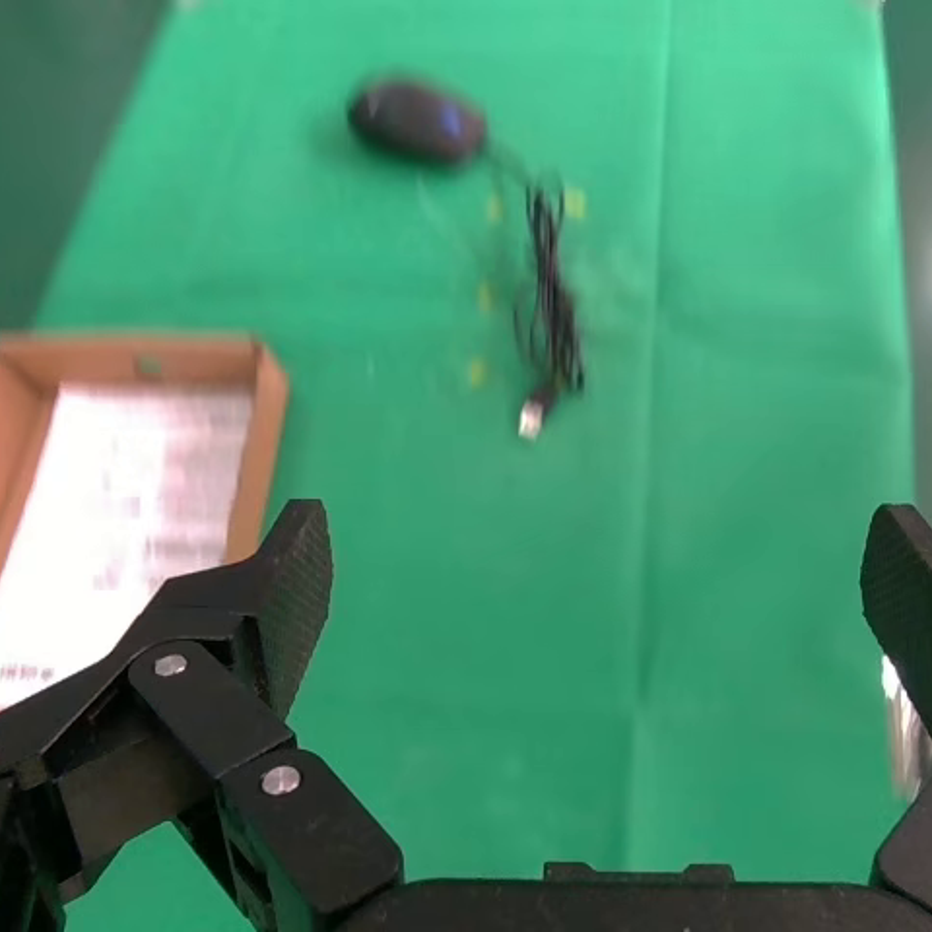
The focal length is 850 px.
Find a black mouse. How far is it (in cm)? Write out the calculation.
Pixel: (414, 121)
Opposite edges: (354, 100), (485, 143)
Size in the image = √((485 - 354)² + (143 - 100)²) = 138 px
Actual size ≈ 9.7 cm
Distance = focal length × actual size / size in the image = 850 × 9.7 / 138 = 59.7 cm
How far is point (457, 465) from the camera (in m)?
0.503
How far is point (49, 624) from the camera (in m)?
0.478
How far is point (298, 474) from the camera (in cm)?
50.8
